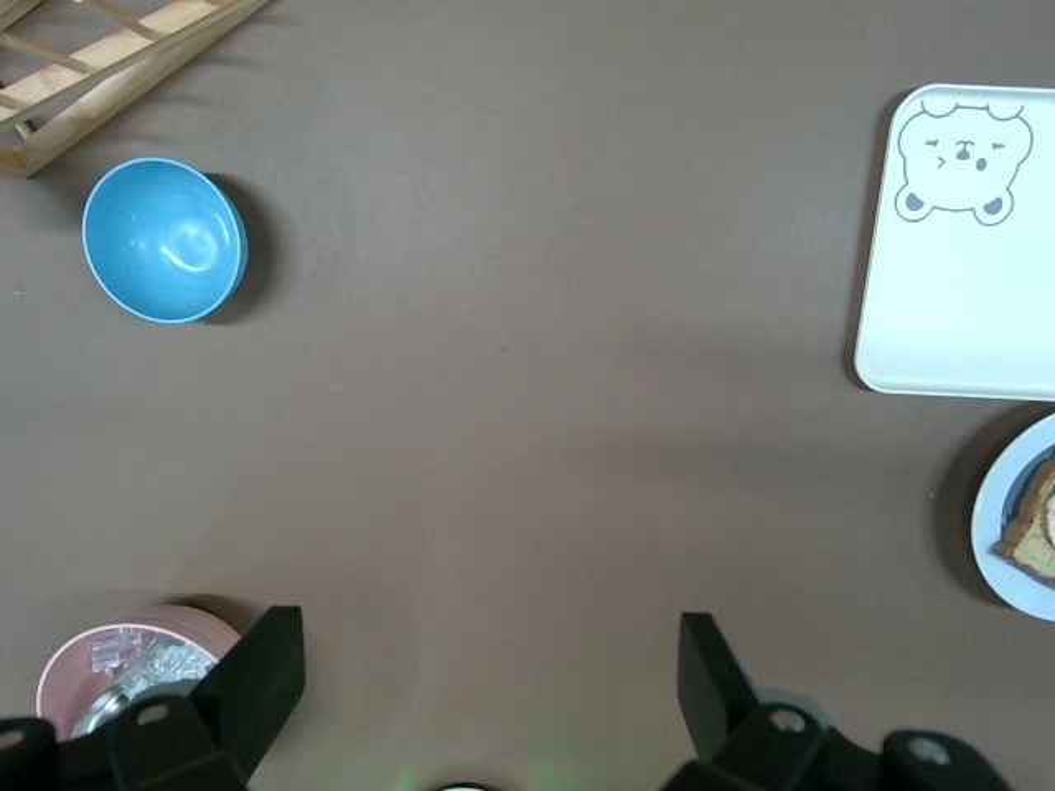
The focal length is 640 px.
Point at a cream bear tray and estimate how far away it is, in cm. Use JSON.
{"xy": [958, 313], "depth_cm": 58.3}
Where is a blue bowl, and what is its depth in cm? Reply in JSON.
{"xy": [167, 248], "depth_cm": 57.1}
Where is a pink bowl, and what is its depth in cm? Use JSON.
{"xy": [68, 688], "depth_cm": 61.6}
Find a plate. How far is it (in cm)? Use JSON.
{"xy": [1016, 585], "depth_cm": 60.4}
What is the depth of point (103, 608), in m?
0.655
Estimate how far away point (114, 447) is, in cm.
62.0
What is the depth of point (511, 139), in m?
0.558
